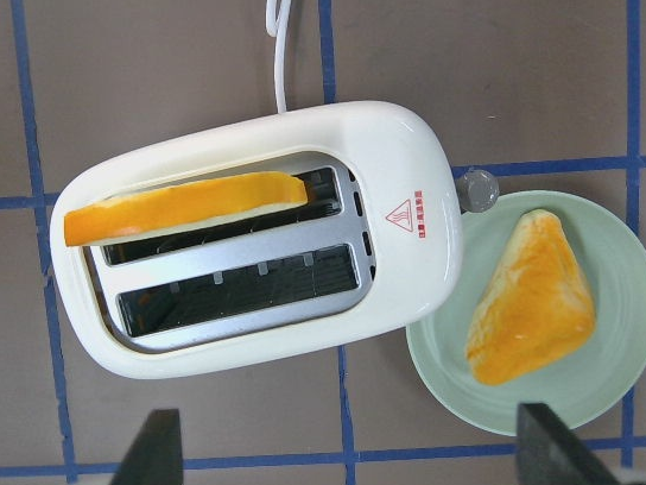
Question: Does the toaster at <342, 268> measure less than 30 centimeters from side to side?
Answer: Yes

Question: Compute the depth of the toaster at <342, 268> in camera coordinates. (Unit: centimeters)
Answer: 32.4 centimeters

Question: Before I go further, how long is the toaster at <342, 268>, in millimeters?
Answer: 220 millimeters

